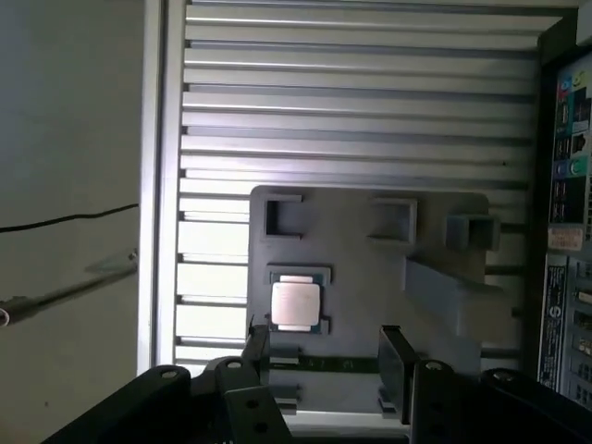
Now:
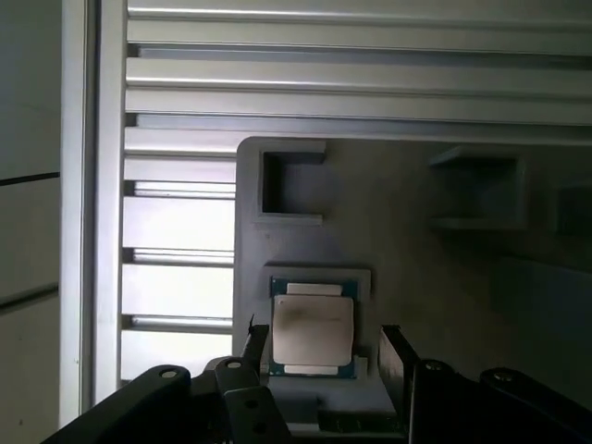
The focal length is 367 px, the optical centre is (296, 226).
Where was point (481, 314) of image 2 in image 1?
[400, 296]
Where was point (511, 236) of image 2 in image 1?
[418, 247]
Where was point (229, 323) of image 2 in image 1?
[245, 301]
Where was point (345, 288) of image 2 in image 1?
[315, 278]
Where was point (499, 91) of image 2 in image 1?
[413, 157]
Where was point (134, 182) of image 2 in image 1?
[185, 212]
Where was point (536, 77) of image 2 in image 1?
[436, 149]
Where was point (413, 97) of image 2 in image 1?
[359, 161]
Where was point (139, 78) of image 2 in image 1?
[189, 147]
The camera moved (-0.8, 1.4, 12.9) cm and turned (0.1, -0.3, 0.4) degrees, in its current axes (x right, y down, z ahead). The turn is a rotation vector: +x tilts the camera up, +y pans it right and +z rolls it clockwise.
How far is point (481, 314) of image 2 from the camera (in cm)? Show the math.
Match in image 1: (400, 296)
Lens distortion: small
Without the rotation = (400, 296) rotated by (-0.1, 0.3, -0.4) degrees = (403, 296)
Parallax in x = 403 - 481 = -78 px
Pixels from centre = 403 - 296 = 107 px
Depth = (focal length · move right - pixels from centre · move ahead) / parallax = (367 · (-0.8) - 107 · 12.9) / (-78) = (-293.6 - 1380.3) / (-78) = -1673.9 / (-78) = 21.5 cm
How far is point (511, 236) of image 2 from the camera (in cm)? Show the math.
Match in image 1: (418, 247)
Lens distortion: small
Without the rotation = (418, 247) rotated by (-0.1, 0.3, -0.4) degrees = (420, 247)
Parallax in x = 420 - 511 = -91 px
Pixels from centre = 420 - 296 = 124 px
Depth = (focal length · move right - pixels from centre · move ahead) / parallax = (367 · (-0.8) - 124 · 12.9) / (-91) = (-293.6 - 1599.6) / (-91) = -1893.2 / (-91) = 20.8 cm
